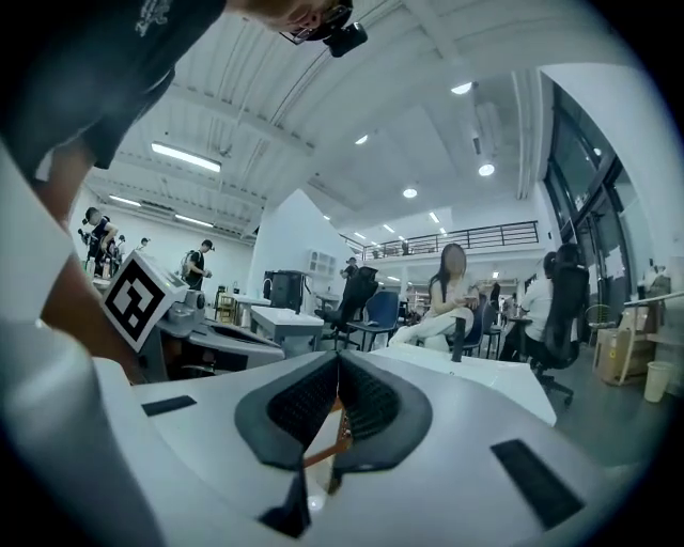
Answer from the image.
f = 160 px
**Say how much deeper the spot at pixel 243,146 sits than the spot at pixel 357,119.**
approx. 0.53 m

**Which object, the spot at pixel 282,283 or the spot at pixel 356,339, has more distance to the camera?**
the spot at pixel 282,283

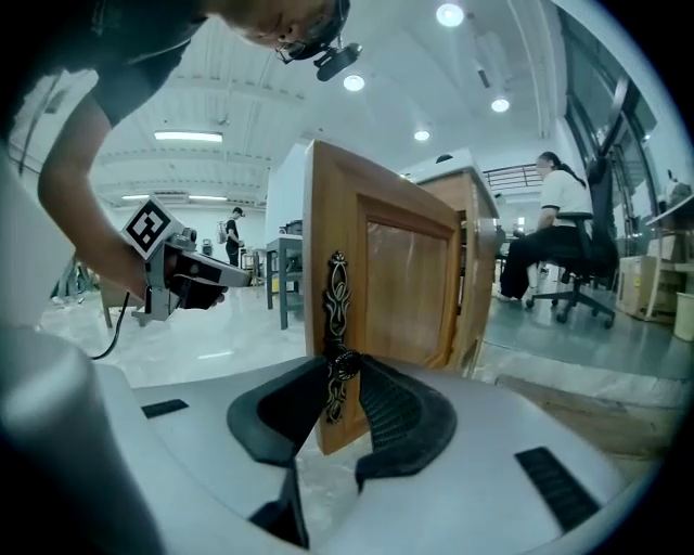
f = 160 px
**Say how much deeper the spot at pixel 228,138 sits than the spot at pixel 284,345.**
approx. 1.10 m

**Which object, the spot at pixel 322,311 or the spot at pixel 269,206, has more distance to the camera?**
the spot at pixel 269,206

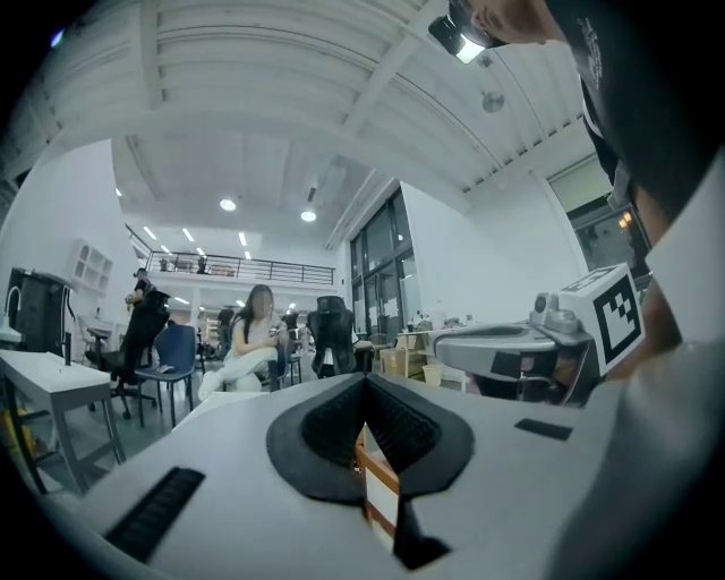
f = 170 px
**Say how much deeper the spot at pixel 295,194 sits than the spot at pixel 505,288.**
approx. 2.72 m

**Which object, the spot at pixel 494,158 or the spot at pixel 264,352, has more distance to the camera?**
the spot at pixel 494,158

